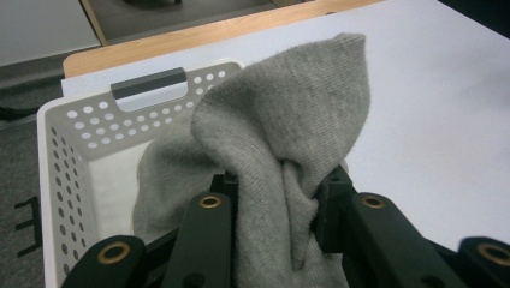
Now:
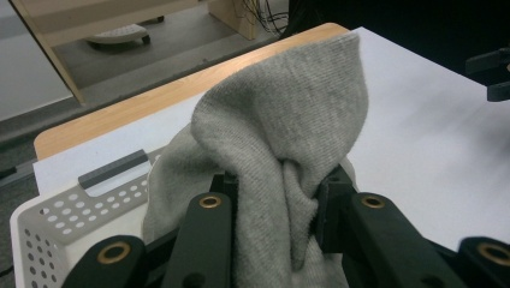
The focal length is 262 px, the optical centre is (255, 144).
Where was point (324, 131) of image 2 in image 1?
moved
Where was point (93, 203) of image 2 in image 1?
[122, 119]
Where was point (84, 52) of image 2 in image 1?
[115, 4]
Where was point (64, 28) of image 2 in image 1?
out of view
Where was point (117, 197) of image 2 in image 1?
[147, 118]
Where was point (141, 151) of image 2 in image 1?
[180, 69]
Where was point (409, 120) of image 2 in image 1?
[470, 91]
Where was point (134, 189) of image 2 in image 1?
[166, 112]
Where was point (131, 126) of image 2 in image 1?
[165, 58]
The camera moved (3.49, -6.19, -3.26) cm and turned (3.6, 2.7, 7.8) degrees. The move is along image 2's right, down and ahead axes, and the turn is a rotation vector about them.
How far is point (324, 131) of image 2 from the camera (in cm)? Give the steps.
In image 1: it moved, so can't triangulate
Depth by eye: about 8.1 cm
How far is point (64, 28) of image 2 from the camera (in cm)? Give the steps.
In image 1: out of view, so can't triangulate
Depth by eye: about 123.1 cm
